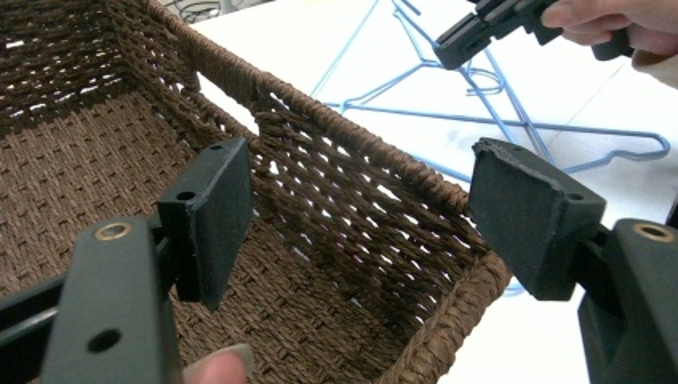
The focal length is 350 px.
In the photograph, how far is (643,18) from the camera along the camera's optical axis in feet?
0.773

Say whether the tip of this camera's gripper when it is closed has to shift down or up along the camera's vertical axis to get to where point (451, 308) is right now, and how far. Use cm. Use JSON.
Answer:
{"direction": "down", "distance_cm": 3.7}

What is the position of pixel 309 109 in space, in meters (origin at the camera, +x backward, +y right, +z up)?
(-0.166, -0.014, 0.040)

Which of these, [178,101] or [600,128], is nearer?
[178,101]

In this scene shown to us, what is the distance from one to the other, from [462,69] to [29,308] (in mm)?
447

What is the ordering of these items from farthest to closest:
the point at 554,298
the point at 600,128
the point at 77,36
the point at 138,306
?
the point at 600,128 > the point at 77,36 > the point at 554,298 > the point at 138,306

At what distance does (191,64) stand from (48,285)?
0.666 ft

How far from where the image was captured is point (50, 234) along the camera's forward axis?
23.4 centimetres

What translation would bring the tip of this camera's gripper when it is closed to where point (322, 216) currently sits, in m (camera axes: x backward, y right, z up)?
(-0.088, -0.014, -0.018)

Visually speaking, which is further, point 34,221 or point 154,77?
point 154,77

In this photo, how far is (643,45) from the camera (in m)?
0.265

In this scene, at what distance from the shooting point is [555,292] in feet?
0.266

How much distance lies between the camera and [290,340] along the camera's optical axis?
7.85 inches

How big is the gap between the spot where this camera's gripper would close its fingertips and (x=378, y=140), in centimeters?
4.5

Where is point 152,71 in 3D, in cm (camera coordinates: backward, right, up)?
(-29.0, -15.7, 10.2)

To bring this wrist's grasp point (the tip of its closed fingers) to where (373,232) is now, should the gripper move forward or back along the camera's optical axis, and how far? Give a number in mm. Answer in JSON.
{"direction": "forward", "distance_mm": 63}

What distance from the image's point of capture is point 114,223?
2.94 inches

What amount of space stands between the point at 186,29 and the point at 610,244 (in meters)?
0.242

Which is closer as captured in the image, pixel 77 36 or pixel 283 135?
pixel 283 135

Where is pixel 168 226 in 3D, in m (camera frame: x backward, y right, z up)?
(-0.075, -0.037, -0.007)

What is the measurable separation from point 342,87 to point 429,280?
0.282 m

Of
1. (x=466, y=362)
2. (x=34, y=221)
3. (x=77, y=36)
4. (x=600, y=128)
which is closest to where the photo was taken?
(x=466, y=362)

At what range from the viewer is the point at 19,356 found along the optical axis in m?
0.062

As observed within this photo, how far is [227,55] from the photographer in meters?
0.200

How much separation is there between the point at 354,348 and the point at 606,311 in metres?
0.152

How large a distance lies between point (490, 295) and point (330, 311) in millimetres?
130

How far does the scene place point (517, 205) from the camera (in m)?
0.088
